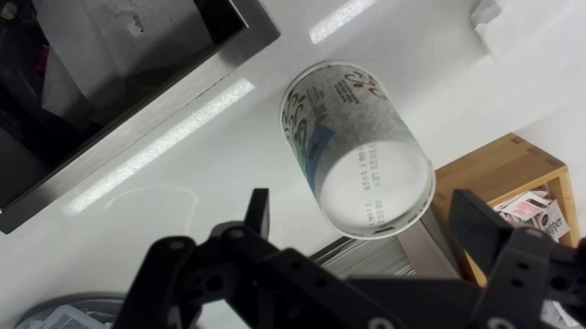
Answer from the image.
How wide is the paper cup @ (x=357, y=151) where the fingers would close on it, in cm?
6.2
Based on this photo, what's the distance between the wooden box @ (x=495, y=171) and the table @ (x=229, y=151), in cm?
21.4
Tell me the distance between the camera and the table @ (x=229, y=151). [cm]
27.6
